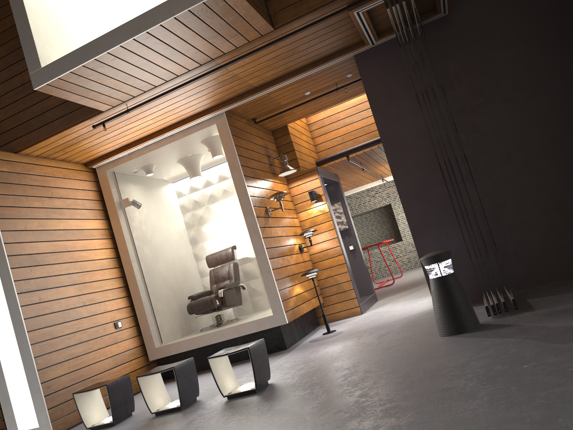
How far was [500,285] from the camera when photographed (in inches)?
214

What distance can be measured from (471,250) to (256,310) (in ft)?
12.0

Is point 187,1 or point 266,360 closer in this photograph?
point 187,1

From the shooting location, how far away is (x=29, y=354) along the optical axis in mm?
5094

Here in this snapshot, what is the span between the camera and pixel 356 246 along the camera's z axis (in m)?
8.85

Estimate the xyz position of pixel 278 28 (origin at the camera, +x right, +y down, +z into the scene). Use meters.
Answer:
(-0.08, -1.72, 4.82)

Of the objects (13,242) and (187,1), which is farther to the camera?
(13,242)

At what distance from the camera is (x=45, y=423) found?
502 cm

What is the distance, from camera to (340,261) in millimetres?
7621

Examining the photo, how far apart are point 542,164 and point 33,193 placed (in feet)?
18.2

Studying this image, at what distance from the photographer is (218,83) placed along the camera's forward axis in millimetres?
5613

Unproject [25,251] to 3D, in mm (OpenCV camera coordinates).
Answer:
(-2782, 393, 5452)

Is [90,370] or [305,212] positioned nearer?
[90,370]

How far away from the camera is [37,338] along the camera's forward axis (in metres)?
5.22

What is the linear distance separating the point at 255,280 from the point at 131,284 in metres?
2.00

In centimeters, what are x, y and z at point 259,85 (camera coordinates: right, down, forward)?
(-31, -150, 603)

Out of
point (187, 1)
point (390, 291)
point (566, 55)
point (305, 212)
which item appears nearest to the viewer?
point (187, 1)

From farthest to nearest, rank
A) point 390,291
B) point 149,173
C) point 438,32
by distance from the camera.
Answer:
point 390,291 → point 149,173 → point 438,32

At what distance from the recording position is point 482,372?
2930 millimetres

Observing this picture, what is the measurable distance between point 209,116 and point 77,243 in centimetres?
222

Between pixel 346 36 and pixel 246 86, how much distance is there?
1.25 metres

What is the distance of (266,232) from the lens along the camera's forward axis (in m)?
6.41

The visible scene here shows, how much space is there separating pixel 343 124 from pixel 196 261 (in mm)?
3485
